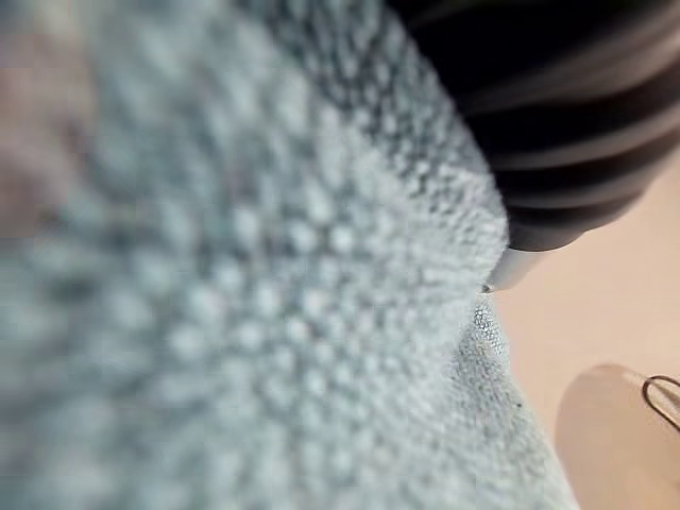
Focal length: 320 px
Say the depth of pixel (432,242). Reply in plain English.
Pixel (432,242) appears at a camera distance of 7.2 centimetres.
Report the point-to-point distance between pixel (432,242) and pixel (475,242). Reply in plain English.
The estimated distance from pixel (475,242) to pixel (432,242) is 0.9 centimetres.
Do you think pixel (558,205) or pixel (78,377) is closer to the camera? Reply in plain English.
Between pixel (558,205) and pixel (78,377), the one that comes first in depth is pixel (78,377).
